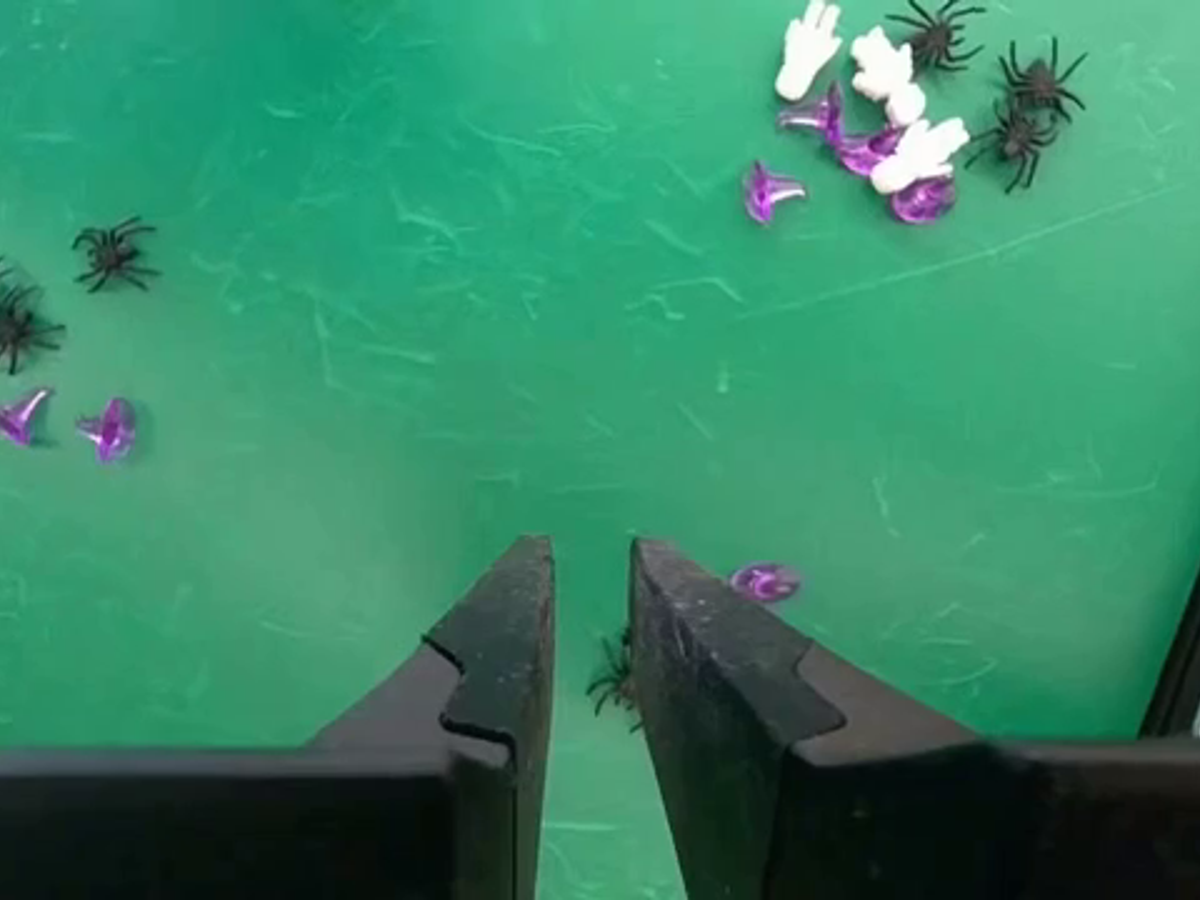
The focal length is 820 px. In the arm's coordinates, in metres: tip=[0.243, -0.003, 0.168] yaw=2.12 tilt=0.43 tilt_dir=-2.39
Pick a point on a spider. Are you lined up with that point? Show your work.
Spider: at (608, 676)
Where the gripper would land: (604, 528)
Gap right in the picture ≈ 0.001 m
Gap up in the picture ≈ -0.051 m
Picture right, in the arm's axes = (cos(yaw), sin(yaw)) = (cos(2.12), sin(2.12)) = (-0.522, 0.853)
Picture up, in the arm's axes = (-sin(yaw), cos(yaw)) = (-0.853, -0.522)
Move = gap right × picture right + gap up × picture up = 0.001 × (-0.522, 0.853) + (-0.051) × (-0.853, -0.522) = (0.043, 0.027) m
Goal = tip + move = (0.243, -0.003) + (0.043, 0.027) = (0.286, 0.024) m
Length of the move = √(0.043² + 0.027²) = 0.051 m
Lined up (within 0.02 m)? 0.051 ≥ 0.02, so no
